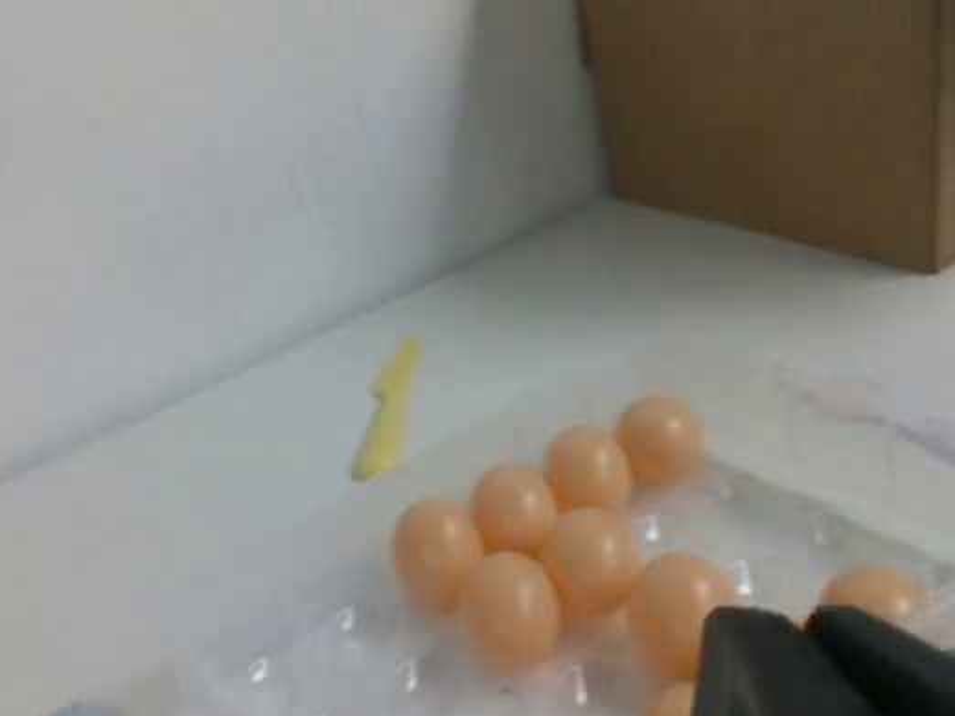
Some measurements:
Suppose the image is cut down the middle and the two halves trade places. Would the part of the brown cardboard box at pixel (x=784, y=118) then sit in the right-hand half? No
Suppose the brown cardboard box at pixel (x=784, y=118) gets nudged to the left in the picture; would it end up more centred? Yes
